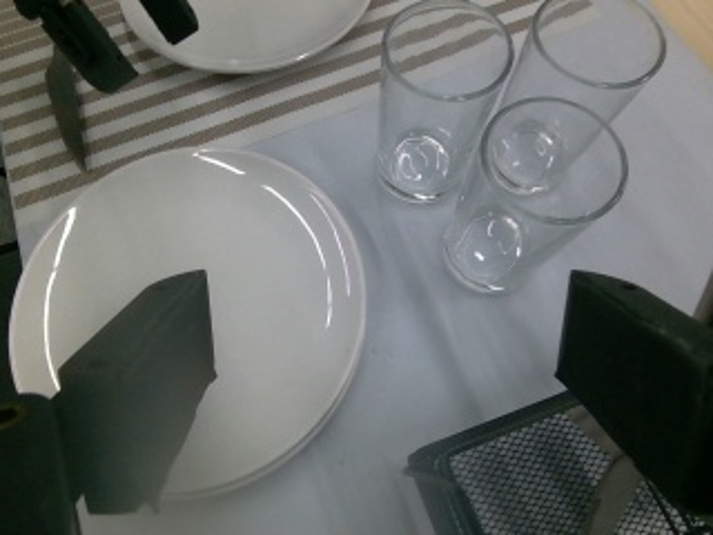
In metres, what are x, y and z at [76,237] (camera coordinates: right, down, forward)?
(-0.172, -0.018, 0.292)

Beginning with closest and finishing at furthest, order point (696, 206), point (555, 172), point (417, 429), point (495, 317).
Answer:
point (555, 172) < point (417, 429) < point (495, 317) < point (696, 206)

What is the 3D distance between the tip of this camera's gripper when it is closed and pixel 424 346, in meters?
0.183

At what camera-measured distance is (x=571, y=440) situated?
270 mm

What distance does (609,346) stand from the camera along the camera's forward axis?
0.279ft

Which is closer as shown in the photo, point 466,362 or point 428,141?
point 428,141

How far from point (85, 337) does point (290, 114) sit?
0.199 m

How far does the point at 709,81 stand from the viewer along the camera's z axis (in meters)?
0.359

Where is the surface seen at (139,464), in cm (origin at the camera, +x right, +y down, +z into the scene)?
(-3.2, 2.9, 6.9)

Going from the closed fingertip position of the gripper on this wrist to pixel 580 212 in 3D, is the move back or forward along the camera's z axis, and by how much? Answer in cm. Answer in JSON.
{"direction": "forward", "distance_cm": 11.8}

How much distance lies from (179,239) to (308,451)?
0.151m

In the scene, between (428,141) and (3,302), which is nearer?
(428,141)

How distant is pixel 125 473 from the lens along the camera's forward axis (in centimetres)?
6.7

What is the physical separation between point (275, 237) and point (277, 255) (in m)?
0.012

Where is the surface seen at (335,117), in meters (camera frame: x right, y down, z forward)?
(-0.015, -0.108, 0.346)

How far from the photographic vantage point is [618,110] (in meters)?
0.242

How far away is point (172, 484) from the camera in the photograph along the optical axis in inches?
9.41

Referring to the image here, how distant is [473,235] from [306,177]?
0.131 m

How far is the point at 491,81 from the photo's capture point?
0.255 m

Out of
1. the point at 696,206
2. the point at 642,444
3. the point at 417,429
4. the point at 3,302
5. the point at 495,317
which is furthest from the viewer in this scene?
the point at 3,302

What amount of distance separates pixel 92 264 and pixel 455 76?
0.801 feet

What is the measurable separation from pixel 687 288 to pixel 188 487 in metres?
0.310

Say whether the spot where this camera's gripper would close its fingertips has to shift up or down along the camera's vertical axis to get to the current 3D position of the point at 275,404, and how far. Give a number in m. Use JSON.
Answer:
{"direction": "down", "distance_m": 0.068}

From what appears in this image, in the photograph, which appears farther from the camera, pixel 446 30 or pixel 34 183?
pixel 34 183

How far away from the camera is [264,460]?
242mm

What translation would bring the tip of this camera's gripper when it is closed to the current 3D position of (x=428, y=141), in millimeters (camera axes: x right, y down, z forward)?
(32, -72, 142)

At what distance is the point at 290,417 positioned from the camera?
25.5 centimetres
